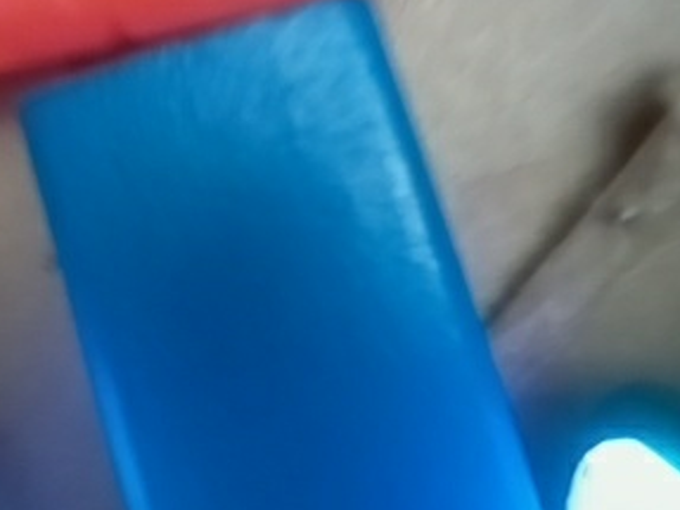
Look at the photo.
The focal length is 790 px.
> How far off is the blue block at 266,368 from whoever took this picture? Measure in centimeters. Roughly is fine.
Roughly 6 cm.
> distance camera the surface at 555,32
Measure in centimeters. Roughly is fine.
About 7 cm.
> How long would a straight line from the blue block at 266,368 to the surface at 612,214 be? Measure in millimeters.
~37 mm
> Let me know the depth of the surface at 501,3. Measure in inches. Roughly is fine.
It's about 3 in away.
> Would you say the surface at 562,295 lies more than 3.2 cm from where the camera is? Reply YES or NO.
YES
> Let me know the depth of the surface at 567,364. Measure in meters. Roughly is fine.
0.08 m.
